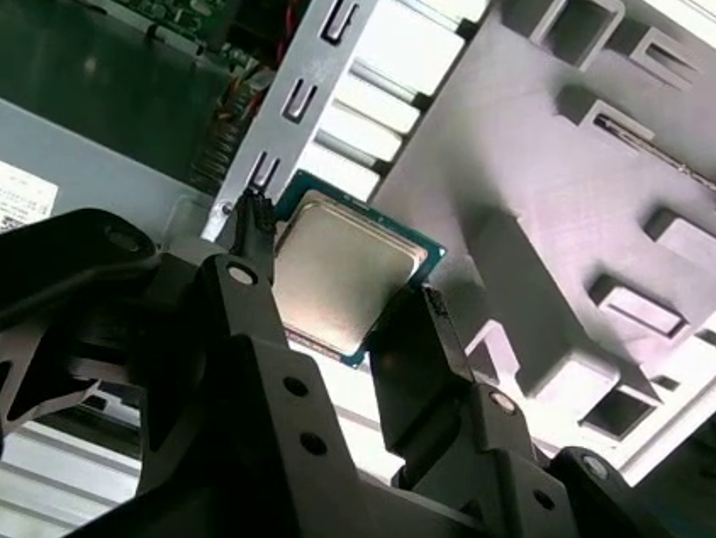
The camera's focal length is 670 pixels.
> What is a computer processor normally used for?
Running a computer's instructions
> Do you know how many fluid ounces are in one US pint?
There are 16 US fluid ounces in one US pint.
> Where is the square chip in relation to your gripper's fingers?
The chip is between the two black fingers of my gripper.
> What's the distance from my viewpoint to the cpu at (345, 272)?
About 14.8 cm
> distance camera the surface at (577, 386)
About 26.6 cm
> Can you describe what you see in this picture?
My black gripper is holding a square computer processor with a metal lid above what looks like an opened computer case with grey metal and plastic parts.
